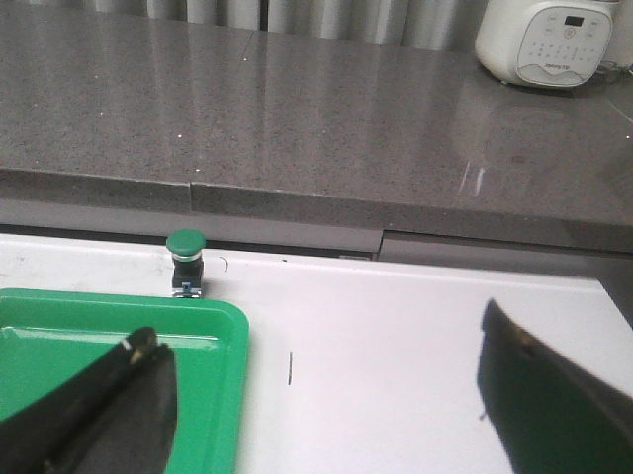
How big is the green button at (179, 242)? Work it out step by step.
Actual size: about 3.7 cm
Endpoints: (166, 242), (205, 242)
Size in pixels = 205 - 166 = 39 px
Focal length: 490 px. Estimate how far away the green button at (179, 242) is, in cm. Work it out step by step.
Distance from the camera = focal length * actual size / size in pixels = 490 * 3.7 / 39 = 46.5 cm
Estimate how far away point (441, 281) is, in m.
0.59
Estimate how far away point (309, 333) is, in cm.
50.4
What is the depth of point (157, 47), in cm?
86.5
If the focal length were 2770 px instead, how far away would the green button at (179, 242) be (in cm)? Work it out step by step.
Distance from the camera = focal length * actual size / size in pixels = 2770 * 3.7 / 39 = 262.8 cm
